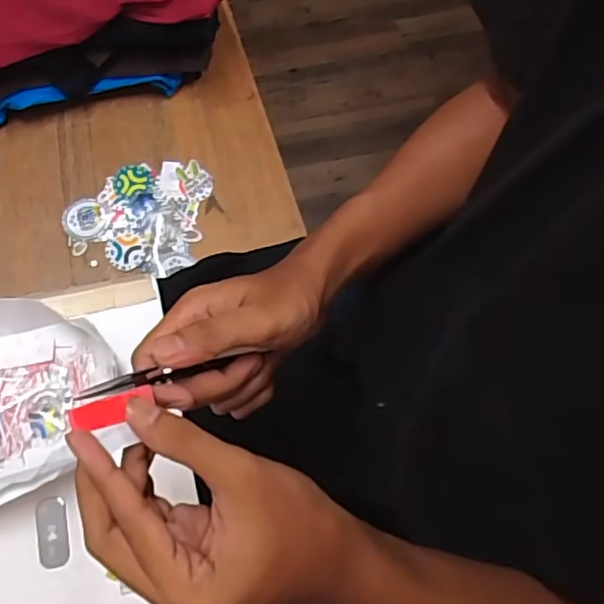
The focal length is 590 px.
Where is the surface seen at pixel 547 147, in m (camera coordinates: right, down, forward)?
(0.123, -0.085, 0.329)

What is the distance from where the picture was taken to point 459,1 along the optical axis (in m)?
1.981

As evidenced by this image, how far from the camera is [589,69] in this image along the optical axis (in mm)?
309

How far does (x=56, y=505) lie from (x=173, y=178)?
0.429m

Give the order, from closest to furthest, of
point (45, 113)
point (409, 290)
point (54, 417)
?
point (409, 290) < point (54, 417) < point (45, 113)

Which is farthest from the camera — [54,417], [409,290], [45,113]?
[45,113]

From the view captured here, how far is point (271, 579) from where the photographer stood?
30.8cm

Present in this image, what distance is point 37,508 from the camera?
0.504m

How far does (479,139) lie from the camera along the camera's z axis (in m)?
0.439

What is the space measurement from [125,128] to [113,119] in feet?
0.080

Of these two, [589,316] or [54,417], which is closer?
[589,316]

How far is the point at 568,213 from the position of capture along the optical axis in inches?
12.70

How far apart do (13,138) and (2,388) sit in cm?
40.9

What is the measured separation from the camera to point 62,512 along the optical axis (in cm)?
50.7

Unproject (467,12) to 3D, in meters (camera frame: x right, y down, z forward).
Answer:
(0.534, -0.974, 1.949)

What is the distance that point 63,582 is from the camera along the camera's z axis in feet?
1.632

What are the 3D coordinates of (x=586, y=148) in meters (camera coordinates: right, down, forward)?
(0.131, -0.078, 0.305)

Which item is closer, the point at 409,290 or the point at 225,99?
the point at 409,290

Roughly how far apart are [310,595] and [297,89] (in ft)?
5.339

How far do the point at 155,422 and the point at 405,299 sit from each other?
21.9 centimetres

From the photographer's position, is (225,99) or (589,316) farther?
(225,99)

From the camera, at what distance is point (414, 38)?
190.2 cm

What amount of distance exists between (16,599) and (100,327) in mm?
217
